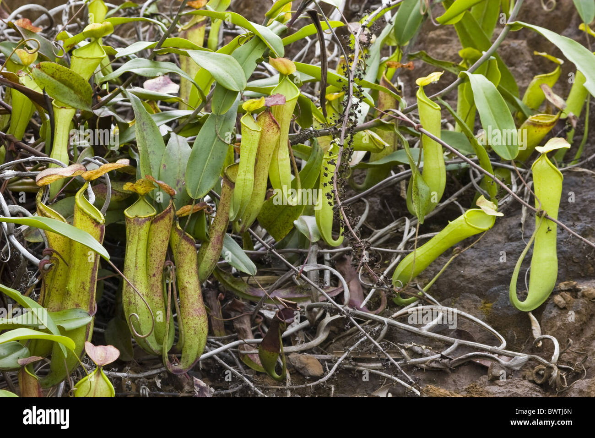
The maximum extent of the small stone located at (306, 364) is roughly 42 millimetres.
For the small stone located at (306, 364), the width is 23 millimetres.
Measured from the camera, the small stone located at (306, 364) is 802 millimetres away.
